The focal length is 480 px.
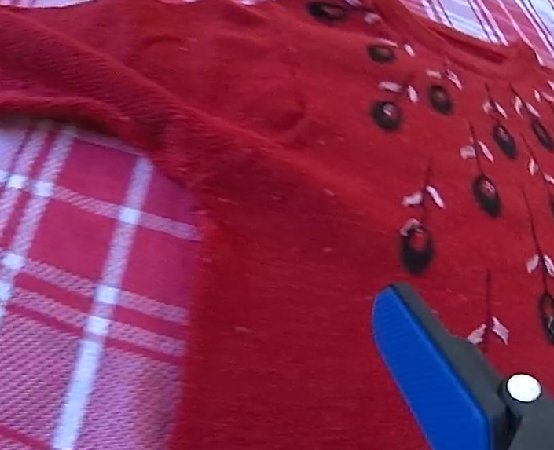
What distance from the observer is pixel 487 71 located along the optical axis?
1.105ft

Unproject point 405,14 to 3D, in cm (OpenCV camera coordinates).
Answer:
(11.0, -16.1, 34.8)

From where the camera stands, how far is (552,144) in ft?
1.027

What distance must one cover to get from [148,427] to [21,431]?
1.82 inches

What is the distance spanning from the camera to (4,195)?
18.9 cm

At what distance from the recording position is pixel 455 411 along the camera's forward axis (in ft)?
0.273

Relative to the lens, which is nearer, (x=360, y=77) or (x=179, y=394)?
(x=179, y=394)

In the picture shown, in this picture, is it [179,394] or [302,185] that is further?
[302,185]

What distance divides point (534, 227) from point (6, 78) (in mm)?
312

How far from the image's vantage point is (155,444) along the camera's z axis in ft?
0.507

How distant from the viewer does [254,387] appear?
0.170 metres

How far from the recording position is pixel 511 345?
20.8 cm

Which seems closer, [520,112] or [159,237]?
[159,237]

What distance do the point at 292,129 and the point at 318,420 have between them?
0.145 metres

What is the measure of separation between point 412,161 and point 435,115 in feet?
0.172

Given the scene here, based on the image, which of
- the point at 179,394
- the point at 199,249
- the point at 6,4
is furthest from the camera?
the point at 6,4

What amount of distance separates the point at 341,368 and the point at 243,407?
0.041 metres

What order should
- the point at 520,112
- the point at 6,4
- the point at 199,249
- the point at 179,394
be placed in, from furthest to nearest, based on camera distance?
1. the point at 520,112
2. the point at 6,4
3. the point at 199,249
4. the point at 179,394

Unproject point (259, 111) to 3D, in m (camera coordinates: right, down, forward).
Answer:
(-0.009, -0.060, 0.250)

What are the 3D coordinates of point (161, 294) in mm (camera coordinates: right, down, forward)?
(-45, 29, 187)

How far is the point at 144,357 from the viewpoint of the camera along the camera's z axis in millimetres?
171

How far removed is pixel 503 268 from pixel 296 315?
11.9 centimetres

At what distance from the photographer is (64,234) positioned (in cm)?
18.8
